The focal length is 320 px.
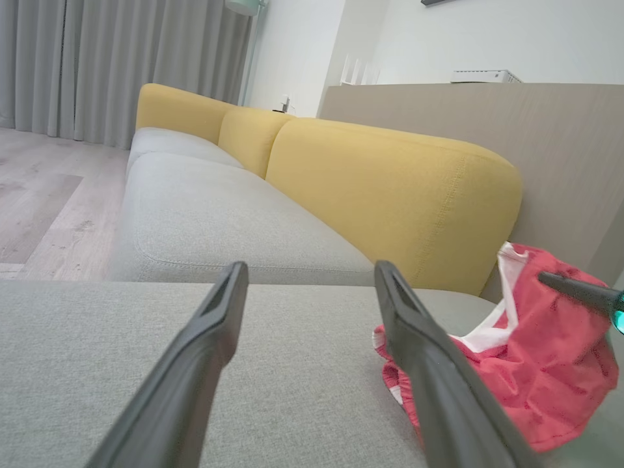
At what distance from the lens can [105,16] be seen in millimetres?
2766

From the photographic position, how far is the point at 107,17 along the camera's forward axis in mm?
2773

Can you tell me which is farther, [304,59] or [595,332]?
[304,59]

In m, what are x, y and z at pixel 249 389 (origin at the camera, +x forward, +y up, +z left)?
(0.247, -0.125, 0.050)

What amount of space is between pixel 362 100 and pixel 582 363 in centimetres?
144.0

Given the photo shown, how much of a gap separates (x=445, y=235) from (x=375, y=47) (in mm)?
1568

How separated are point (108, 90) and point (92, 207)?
207.4cm

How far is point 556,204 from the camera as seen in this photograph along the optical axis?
0.78m

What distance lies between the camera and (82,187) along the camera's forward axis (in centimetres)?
176.4

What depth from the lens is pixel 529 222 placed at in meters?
0.83

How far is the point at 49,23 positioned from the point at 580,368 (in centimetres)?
387.8

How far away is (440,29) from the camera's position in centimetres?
146.5

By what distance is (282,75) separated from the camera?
2.41 meters

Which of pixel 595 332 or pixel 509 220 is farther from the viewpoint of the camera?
pixel 509 220

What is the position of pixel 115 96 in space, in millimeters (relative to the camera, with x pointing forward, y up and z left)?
(3008, 1307, 1867)

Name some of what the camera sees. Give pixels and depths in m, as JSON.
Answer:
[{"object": "yellow backrest", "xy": [388, 189], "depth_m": 0.858}, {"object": "wood-toned panel", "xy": [577, 150], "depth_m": 0.744}]

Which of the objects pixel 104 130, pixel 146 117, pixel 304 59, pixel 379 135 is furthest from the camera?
pixel 104 130

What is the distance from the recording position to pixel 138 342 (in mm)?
267
